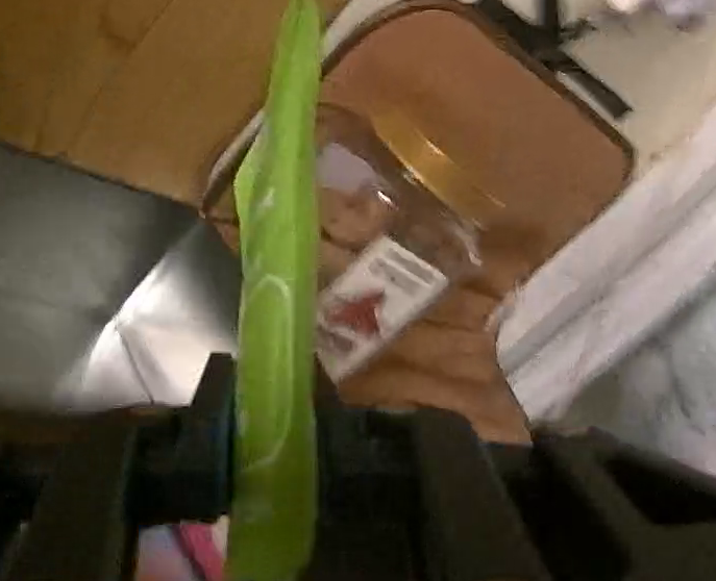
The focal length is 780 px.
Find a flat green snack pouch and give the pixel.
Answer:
[280, 266]

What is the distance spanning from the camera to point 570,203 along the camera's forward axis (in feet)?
2.111

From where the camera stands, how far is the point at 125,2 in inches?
13.75

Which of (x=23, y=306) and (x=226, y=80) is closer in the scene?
(x=23, y=306)

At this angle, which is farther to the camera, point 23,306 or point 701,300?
point 701,300

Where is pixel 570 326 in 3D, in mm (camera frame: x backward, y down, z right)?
(-723, 37, 203)

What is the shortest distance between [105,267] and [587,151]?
1.318 feet

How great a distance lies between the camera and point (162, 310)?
0.360 metres

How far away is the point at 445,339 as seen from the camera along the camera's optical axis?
0.659m

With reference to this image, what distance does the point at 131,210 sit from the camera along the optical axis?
334 millimetres

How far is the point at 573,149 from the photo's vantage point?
0.582 meters

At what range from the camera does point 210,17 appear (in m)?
0.378

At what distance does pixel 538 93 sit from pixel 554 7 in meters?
0.063

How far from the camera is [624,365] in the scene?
2.302 ft

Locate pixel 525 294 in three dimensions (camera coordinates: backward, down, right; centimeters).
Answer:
(-74.5, 0.6, 16.3)

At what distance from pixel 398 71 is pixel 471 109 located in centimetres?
7.0

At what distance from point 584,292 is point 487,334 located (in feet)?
0.332

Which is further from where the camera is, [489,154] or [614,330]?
[614,330]
